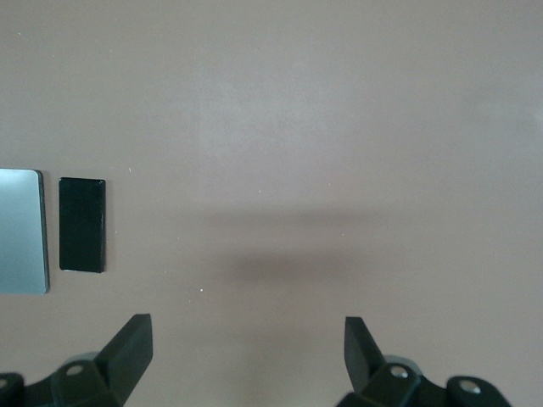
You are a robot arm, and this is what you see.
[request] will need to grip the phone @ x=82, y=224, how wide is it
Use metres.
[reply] 0.075 m wide.
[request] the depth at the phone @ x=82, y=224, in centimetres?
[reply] Close to 53.8 cm.
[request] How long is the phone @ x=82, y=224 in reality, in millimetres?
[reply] About 156 mm, I think.
